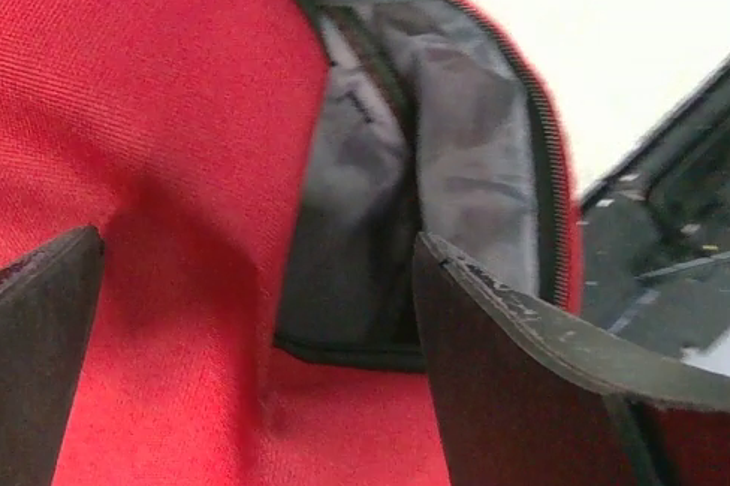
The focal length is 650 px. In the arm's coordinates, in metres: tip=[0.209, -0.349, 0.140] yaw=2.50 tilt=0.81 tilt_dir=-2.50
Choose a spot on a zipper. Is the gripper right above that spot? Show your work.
Zipper: pixel (546, 132)
Where the gripper would land: (249, 239)
Gap right in the picture ≈ 0.098 m
Gap up in the picture ≈ 0.024 m
Picture right, in the arm's axes = (cos(yaw), sin(yaw)) = (cos(2.50), sin(2.50)) = (-0.801, 0.598)
Picture up, in the arm's axes = (-sin(yaw), cos(yaw)) = (-0.598, -0.801)
Move = gap right · picture right + gap up · picture up = 0.098 · (-0.801, 0.598) + 0.024 · (-0.598, -0.801) = (-0.093, 0.039) m
New position = tip + move = (0.209, -0.349) + (-0.093, 0.039) = (0.116, -0.310) m
Length of the move = √((-0.093)² + 0.039²) = 0.101 m
Lined up (within 0.02 m)? 0.101 ≥ 0.02, so no
